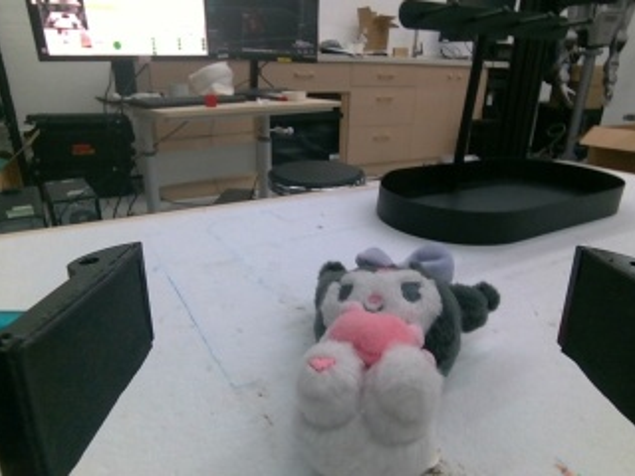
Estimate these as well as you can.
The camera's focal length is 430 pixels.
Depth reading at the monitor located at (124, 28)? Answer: 1.47 metres
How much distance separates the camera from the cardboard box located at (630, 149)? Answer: 1.93 metres
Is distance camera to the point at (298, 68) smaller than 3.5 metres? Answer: Yes
